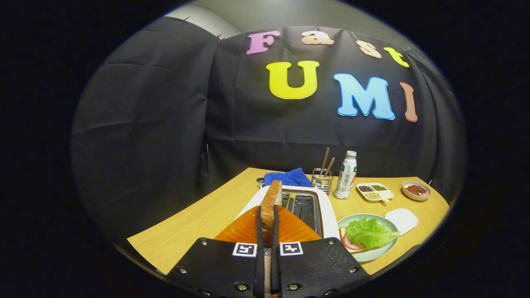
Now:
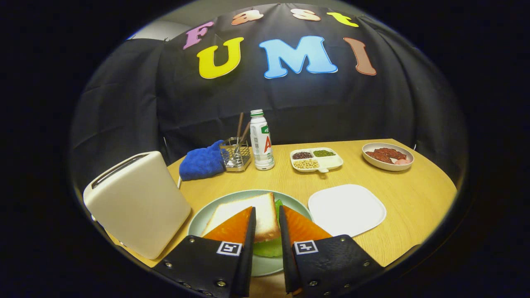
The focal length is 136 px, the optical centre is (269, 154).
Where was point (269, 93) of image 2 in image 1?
[339, 129]
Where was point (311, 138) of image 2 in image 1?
[363, 174]
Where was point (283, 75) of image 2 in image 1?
[353, 115]
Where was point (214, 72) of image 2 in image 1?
[288, 92]
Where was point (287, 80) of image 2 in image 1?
[355, 119]
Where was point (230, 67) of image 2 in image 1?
[306, 93]
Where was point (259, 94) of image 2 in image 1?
[330, 128]
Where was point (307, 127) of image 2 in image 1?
[362, 163]
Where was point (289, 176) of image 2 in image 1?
[363, 204]
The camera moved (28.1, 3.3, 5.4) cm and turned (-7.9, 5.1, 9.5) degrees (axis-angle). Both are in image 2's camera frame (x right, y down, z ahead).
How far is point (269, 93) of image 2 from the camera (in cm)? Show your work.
In image 1: (339, 129)
Lens distortion: too large to triangulate
Depth by eye ≈ 58.2 cm
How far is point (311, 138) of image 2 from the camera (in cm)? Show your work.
In image 1: (363, 174)
Lens distortion: too large to triangulate
Depth by eye ≈ 63.7 cm
